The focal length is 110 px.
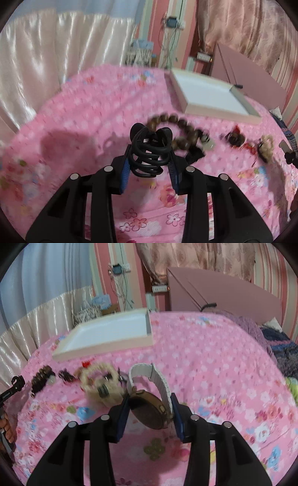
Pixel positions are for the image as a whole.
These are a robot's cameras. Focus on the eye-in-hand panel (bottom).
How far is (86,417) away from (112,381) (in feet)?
0.293

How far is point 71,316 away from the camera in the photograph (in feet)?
2.040

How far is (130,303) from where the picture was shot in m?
1.052

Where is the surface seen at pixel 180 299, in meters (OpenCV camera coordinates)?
(0.285, -0.604, 0.893)

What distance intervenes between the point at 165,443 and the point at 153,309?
1.194 meters

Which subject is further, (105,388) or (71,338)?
(71,338)

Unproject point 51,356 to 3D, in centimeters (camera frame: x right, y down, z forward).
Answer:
(-40.4, -4.1, 34.7)

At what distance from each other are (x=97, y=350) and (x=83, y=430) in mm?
257

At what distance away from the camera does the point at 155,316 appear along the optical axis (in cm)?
43.1

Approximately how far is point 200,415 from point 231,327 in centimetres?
38.9

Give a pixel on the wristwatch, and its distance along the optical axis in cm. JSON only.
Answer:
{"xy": [150, 407], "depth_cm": 9.4}

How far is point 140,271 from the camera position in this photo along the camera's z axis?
2.675 feet

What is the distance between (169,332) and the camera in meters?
0.328

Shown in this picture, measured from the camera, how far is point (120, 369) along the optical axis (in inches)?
9.48

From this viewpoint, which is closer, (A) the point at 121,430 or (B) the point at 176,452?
(A) the point at 121,430

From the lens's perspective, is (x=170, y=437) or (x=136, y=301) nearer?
(x=170, y=437)

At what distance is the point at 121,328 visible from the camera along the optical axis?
1.285ft

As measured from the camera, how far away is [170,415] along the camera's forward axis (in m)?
0.086
